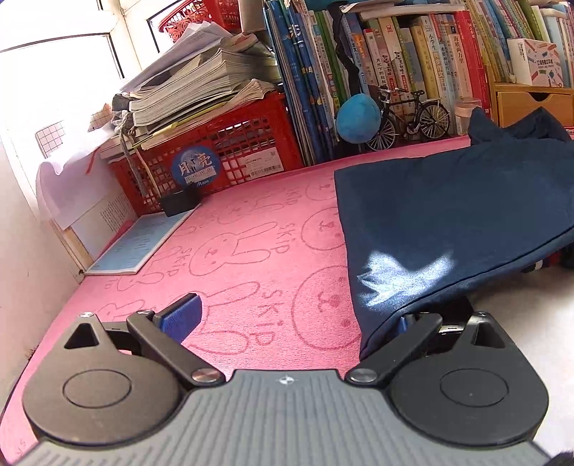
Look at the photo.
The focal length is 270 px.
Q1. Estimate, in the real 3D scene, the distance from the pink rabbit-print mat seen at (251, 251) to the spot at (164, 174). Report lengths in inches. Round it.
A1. 12in

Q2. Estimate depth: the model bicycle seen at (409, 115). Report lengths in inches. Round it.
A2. 15in

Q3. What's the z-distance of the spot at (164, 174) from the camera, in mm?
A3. 462mm

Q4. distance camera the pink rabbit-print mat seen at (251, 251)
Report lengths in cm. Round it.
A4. 27cm

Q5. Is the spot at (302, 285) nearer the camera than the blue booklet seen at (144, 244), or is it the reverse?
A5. the spot at (302, 285)

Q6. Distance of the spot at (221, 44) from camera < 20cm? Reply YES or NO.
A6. NO

